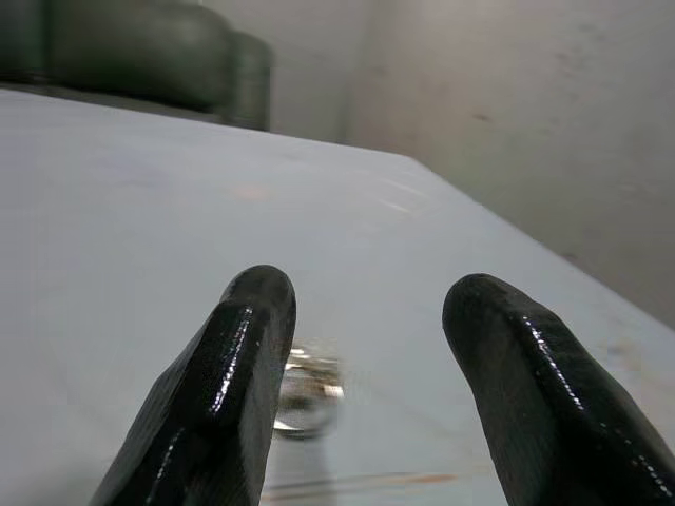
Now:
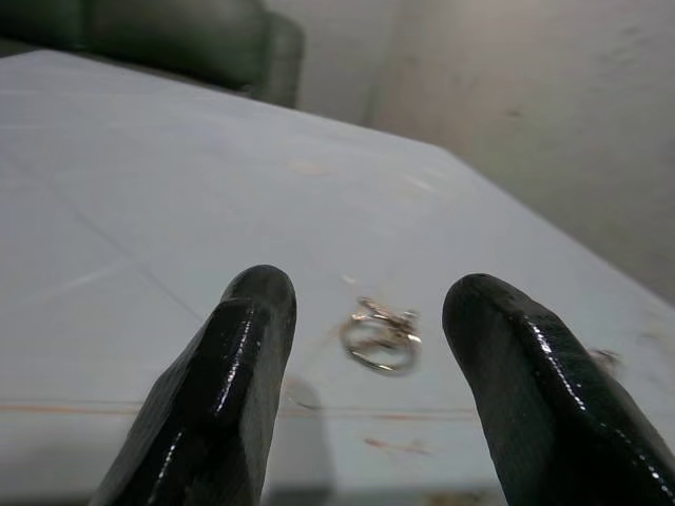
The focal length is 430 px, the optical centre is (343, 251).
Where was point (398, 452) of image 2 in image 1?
out of view
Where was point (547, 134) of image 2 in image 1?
[516, 136]
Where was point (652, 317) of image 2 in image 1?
[622, 326]
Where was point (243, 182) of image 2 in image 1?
[178, 215]
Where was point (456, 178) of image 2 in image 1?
[424, 188]
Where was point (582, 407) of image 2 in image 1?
on the gripper
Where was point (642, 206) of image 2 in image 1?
[616, 203]
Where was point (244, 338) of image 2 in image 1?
on the gripper
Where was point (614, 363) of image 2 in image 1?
hidden
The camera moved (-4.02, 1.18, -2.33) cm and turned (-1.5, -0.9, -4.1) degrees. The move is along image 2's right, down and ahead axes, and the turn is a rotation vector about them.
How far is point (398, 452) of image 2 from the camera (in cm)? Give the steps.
In image 1: out of view, so can't triangulate
Estimated depth ~ 16.4 cm
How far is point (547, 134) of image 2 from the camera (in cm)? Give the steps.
In image 1: (516, 136)
Lens distortion: small
Without the rotation = (516, 136) rotated by (1.5, 0.9, 4.1) degrees = (533, 136)
Shift in x = 533 - 547 = -14 px
Pixels from centre = 533 - 343 = 190 px
Depth = (focal length * move right - pixels from centre * move ahead) / shift = (430 * (-4.02) - 190 * (-2.33)) / (-14) = (-1728.6 - (-442.7)) / (-14) = -1285.9 / (-14) = 91.9 cm
